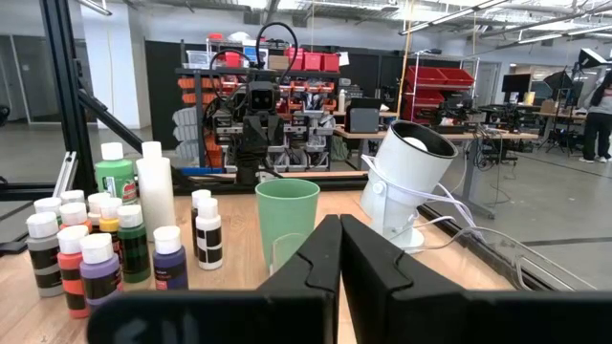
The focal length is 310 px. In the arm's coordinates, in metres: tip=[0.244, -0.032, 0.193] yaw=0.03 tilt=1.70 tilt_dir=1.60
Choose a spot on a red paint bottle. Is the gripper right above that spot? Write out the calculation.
Red paint bottle: pixel (73, 233)
Going straight down, the gripper lands: below the image
Offset right in the image ≈ -0.259 m
Offset up in the image ≈ 0.203 m
Image right, in the arm's axes = (cos(yaw), sin(yaw)) = (cos(0.03), sin(0.03)) = (1.000, 0.030)
Image up, in the arm's axes = (-sin(yaw), cos(yaw)) = (-0.030, 1.000)
Move = offset right × image right + offset up × image up = -0.259 × (1.000, 0.030) + 0.203 × (-0.030, 1.000) = (-0.265, 0.195) m
Target = tip + move = (0.244, -0.032) + (-0.265, 0.195) = (-0.021, 0.163) m
Distance to move = √((-0.265)² + 0.195²) = 0.329 m
Lined up (within 0.02 m)? 0.329 ≥ 0.02, so no
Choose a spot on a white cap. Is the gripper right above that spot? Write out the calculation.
White cap: pixel (41, 223)
Going straight down, the gripper lands: below the image
Offset right in the image ≈ -0.316 m
Offset up in the image ≈ 0.231 m
Image right, in the arm's axes = (cos(yaw), sin(yaw)) = (cos(0.03), sin(0.03)) = (1.000, 0.030)
Image up, in the arm's axes = (-sin(yaw), cos(yaw)) = (-0.030, 1.000)
Move = offset right × image right + offset up × image up = -0.316 × (1.000, 0.030) + 0.231 × (-0.030, 1.000) = (-0.323, 0.222) m
Target = tip + move = (0.244, -0.032) + (-0.323, 0.222) = (-0.079, 0.190) m
Distance to move = √((-0.323)² + 0.222²) = 0.392 m
Lined up (within 0.02 m)? 0.392 ≥ 0.02, so no
